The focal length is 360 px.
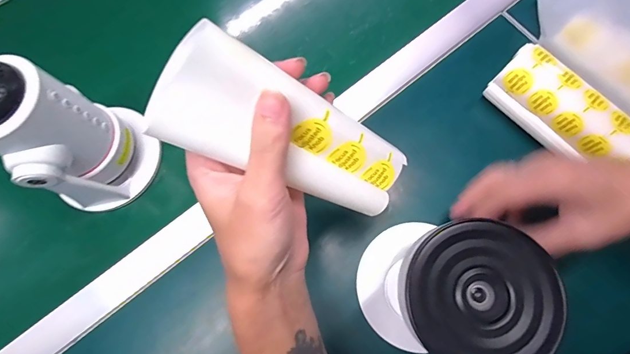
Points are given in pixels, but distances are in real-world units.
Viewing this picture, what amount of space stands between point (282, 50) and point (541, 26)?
0.312 metres

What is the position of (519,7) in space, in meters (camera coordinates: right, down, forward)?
(0.249, -0.206, 0.434)

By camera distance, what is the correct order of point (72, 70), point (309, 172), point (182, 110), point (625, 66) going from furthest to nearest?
point (72, 70), point (625, 66), point (309, 172), point (182, 110)

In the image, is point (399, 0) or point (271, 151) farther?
point (399, 0)

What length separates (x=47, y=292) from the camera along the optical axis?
455 millimetres

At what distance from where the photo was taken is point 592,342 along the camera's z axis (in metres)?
0.324

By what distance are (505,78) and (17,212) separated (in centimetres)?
59.1

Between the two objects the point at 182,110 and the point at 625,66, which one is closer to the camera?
the point at 182,110

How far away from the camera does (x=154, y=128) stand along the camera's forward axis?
17.9cm

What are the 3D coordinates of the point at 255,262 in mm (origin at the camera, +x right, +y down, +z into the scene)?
(-33, 47, 203)

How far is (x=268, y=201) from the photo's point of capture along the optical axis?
192mm

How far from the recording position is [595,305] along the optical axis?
0.323m

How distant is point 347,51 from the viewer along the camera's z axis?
0.451 meters

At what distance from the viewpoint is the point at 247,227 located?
0.642ft

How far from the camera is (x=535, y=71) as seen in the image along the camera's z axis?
0.362m

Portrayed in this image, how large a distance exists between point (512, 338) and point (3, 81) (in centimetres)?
38.8

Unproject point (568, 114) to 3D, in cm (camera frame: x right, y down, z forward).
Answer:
(25.1, -6.2, 35.4)

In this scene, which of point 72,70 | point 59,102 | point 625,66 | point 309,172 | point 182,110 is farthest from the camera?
point 72,70

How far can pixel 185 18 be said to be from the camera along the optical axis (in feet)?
3.508

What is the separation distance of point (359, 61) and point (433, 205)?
0.196m

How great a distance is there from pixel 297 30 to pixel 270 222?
1.133 ft

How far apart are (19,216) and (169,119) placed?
16.09 inches

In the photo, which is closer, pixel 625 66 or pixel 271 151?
pixel 271 151
